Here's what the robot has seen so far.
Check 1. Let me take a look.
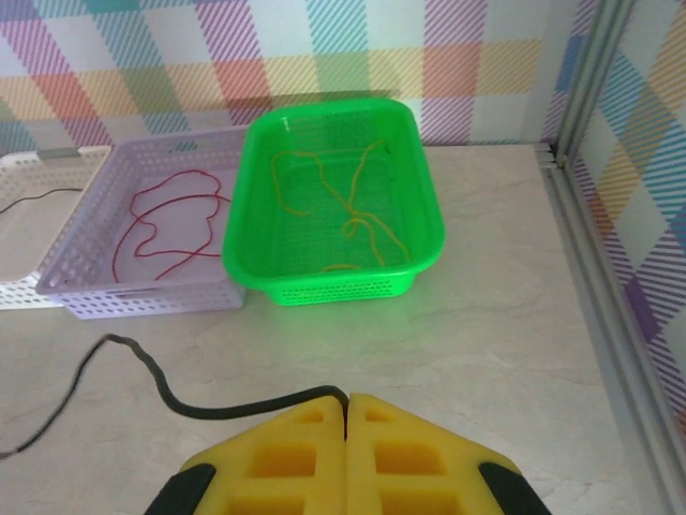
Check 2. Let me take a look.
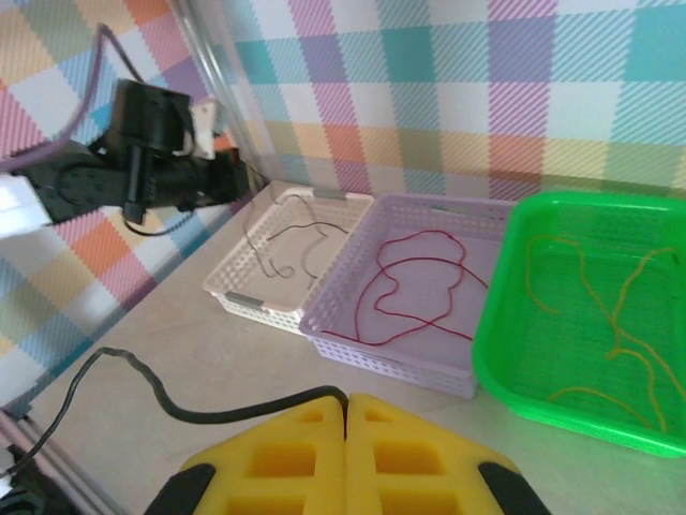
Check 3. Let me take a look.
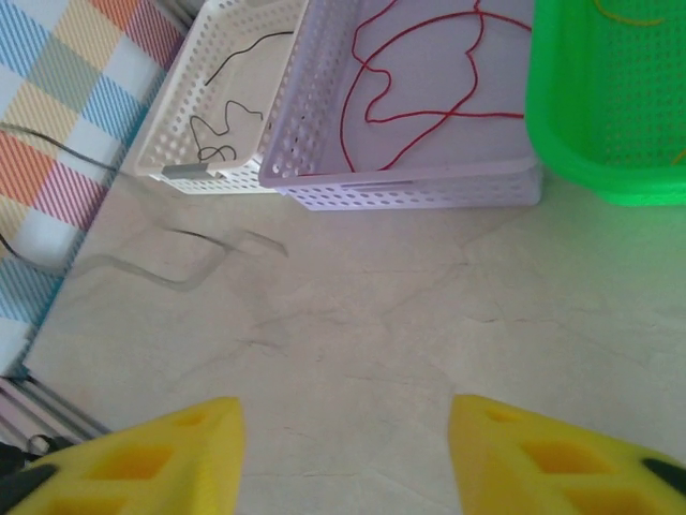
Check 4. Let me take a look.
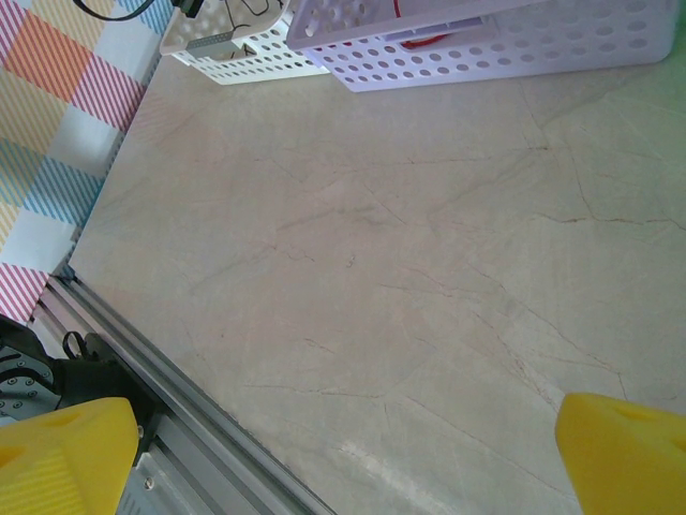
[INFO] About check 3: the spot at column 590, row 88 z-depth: 0.352 meters.
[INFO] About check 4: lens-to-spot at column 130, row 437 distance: 0.094 meters.
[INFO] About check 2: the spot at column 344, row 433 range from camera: 0.074 meters.
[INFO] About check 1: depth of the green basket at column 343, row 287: 0.505 meters.
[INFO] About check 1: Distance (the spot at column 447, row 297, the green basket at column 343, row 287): 0.140 meters.
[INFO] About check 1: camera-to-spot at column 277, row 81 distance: 0.718 meters.
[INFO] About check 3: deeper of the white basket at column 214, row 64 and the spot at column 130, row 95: The spot at column 130, row 95.
